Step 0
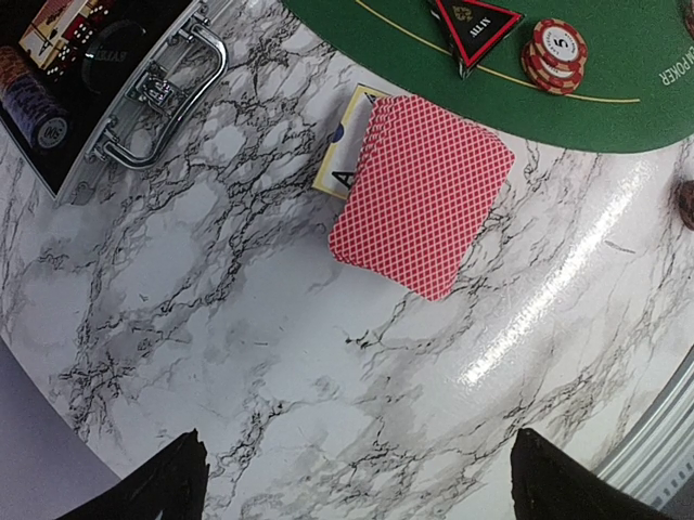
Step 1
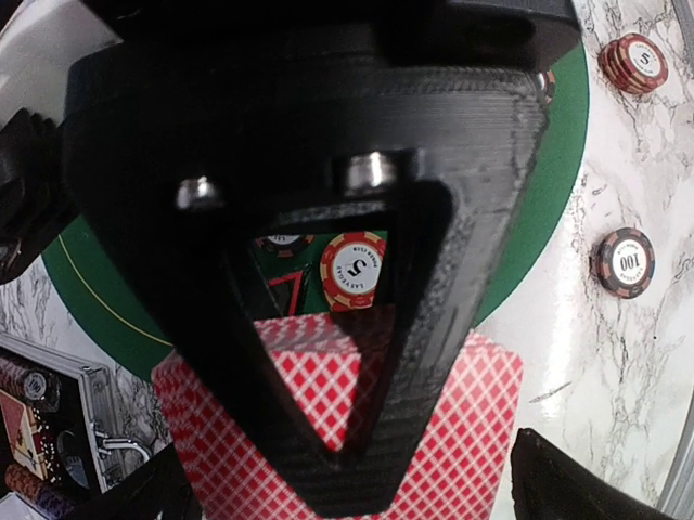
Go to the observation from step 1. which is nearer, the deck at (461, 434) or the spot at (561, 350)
Looks like the deck at (461, 434).
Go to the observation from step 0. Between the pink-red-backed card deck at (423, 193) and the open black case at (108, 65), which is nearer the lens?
The pink-red-backed card deck is the nearer one.
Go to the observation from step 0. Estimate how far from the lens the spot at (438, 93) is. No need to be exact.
Somewhere near 0.20 m.
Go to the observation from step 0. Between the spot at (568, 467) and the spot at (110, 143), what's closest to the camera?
the spot at (568, 467)
